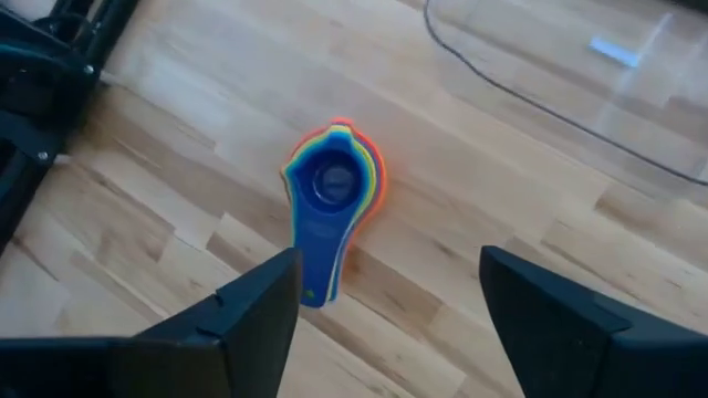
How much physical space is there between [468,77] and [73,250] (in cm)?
46.7

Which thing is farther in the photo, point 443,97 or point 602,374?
point 443,97

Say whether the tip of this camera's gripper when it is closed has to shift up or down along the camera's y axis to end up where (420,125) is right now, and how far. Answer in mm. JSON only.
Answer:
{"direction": "up", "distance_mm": 89}

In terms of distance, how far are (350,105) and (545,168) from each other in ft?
0.619

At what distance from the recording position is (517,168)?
0.318 meters

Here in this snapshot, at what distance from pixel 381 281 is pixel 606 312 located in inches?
10.94

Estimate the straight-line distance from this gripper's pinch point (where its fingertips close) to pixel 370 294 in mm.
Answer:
239

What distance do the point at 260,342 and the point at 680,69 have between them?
39.0 centimetres

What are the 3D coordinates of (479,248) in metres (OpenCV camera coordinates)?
(0.107, 0.043, 0.321)

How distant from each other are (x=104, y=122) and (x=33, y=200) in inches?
5.17

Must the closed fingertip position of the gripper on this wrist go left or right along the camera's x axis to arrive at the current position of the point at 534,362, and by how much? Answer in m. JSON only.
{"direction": "right", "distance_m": 0.028}

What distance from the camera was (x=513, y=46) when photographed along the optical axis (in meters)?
0.323

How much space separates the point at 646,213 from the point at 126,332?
1.707 feet

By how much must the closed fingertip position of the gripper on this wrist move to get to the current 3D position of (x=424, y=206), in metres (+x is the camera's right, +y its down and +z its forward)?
(0.049, -0.014, 0.223)

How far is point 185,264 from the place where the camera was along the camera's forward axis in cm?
37.7

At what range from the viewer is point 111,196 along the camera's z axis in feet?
1.308

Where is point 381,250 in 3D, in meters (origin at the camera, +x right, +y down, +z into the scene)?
(0.020, 0.047, 0.338)

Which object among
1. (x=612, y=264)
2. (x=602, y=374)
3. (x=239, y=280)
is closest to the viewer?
(x=602, y=374)

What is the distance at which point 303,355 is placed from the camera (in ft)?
1.139

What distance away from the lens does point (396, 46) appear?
1.130 feet

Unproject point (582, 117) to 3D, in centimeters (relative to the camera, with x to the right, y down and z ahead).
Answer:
(19.4, -7.2, 30.9)

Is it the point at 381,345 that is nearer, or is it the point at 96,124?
the point at 381,345

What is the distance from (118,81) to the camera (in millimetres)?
404

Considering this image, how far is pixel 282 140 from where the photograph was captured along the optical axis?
0.362 meters

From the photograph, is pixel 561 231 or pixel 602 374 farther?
pixel 561 231

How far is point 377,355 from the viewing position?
0.334m

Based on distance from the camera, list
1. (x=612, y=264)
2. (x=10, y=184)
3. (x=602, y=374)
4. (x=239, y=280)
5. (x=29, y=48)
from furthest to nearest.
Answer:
(x=10, y=184), (x=29, y=48), (x=612, y=264), (x=239, y=280), (x=602, y=374)
